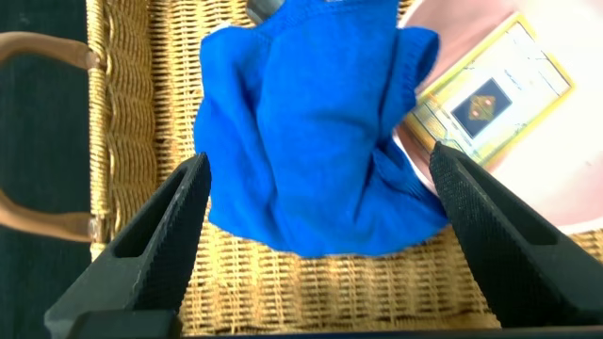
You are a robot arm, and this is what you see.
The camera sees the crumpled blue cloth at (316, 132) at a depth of 15 centimeters.
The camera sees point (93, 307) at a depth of 6 centimeters.
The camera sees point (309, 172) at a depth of 15 centimeters.
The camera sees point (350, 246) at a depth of 17 centimeters.
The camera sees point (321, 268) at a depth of 23 centimeters.
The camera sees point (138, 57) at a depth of 23 centimeters.
